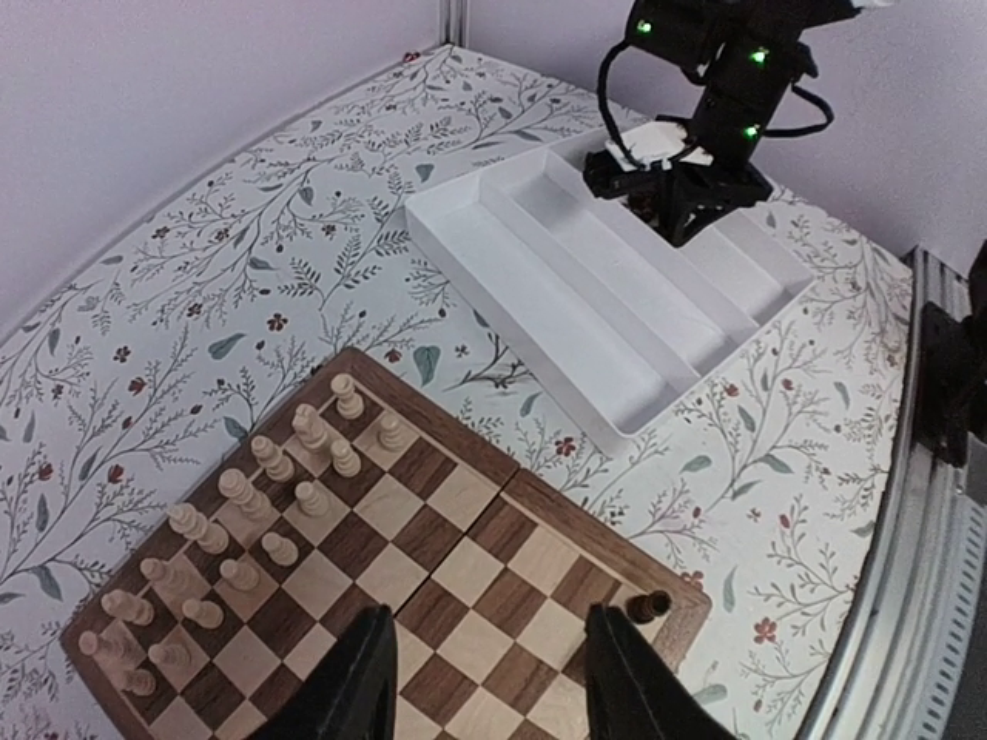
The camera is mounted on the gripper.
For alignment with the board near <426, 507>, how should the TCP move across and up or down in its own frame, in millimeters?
37 mm left, then 112 mm down.
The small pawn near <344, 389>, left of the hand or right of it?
Left.
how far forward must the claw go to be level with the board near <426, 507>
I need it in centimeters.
16.4 cm.
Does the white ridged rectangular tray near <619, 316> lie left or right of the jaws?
Right.
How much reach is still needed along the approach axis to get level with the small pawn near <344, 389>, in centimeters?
19.9 cm.
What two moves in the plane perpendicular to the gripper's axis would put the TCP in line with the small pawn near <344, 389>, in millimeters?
85 mm left, then 54 mm down.
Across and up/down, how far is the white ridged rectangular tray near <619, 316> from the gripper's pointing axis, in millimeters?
95 mm right, then 46 mm down.
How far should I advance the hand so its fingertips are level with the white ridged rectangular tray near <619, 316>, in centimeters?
29.9 cm.
